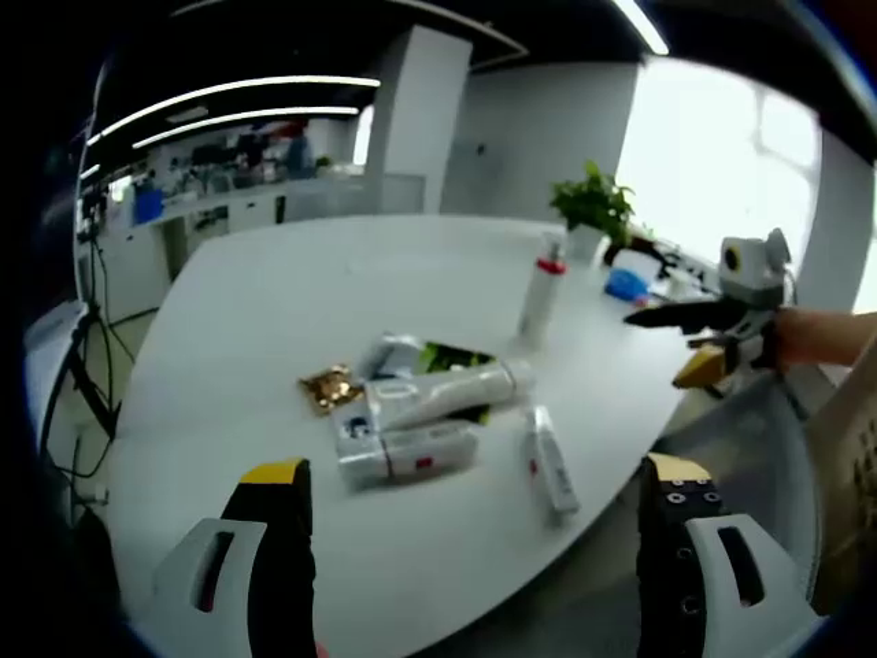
**To help a person at the camera spot the potted plant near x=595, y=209, should I tell them it's left or right of the gold packet near x=330, y=390?**
Right

**When handing tools across in bottom-to-top image order, which of the gold packet near x=330, y=390 or the potted plant passes over first?**
The gold packet

**Which side of the potted plant is the midpoint between the white tube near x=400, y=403 and the potted plant, left or right?**
Left

**Keeping the small bottle near x=550, y=267 visible while masking the gold packet near x=330, y=390, from which side of the image should a card slide in: right or left?**
Left

**Would the potted plant need a longer hook than the gold packet near x=330, y=390 to pull it in to the camera?**
Yes

**If a reach ended at the small bottle near x=550, y=267 instead of the white tube, which way must the arm go to fix it, left or right?**
Left

